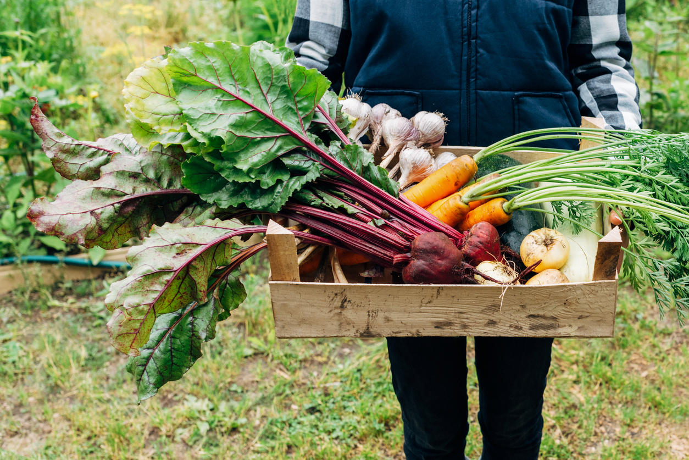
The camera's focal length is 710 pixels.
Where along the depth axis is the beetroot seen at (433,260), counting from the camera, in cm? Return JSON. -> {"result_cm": 91.1}
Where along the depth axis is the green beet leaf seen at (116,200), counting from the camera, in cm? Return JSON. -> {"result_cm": 96.8}
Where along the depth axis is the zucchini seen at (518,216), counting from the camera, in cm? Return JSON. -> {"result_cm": 102.8}
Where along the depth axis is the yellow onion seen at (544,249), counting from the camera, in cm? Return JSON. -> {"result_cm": 95.2}
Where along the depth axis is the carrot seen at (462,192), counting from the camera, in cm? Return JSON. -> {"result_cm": 102.2}
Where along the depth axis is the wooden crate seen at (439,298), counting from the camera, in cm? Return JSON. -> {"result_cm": 88.6}
